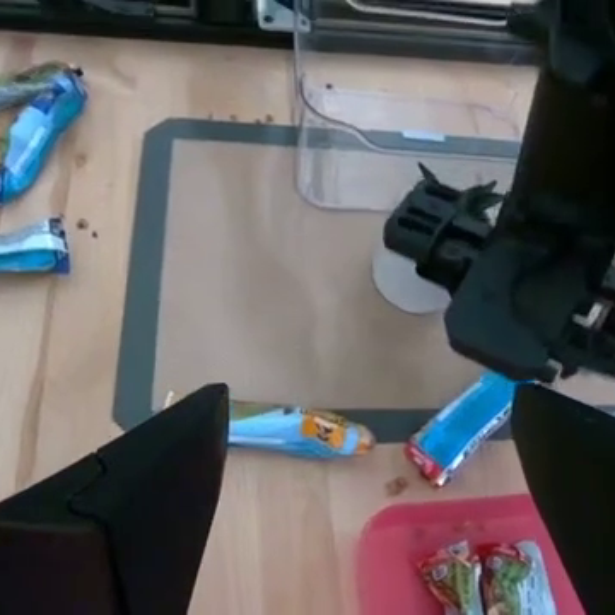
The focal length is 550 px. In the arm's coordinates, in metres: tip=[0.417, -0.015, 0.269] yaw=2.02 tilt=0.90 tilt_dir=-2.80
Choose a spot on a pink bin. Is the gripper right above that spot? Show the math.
Pink bin: at (409, 530)
Where the gripper would land: (276, 562)
Offset right in the picture: about 0.087 m
Offset up in the picture: about 0.021 m
Picture right, in the arm's axes = (cos(yaw), sin(yaw)) = (cos(2.02), sin(2.02)) = (-0.434, 0.901)
Picture up, in the arm's axes = (-sin(yaw), cos(yaw)) = (-0.901, -0.434)
Move = offset right * picture right + offset up * picture up = 0.087 * (-0.434, 0.901) + 0.021 * (-0.901, -0.434) = (-0.057, 0.069) m
Target = tip + move = (0.417, -0.015) + (-0.057, 0.069) = (0.360, 0.054) m
Length of the move = sqrt((-0.057)^2 + 0.069^2) = 0.089 m
Lined up (within 0.02 m)? 0.089 >= 0.02, so no
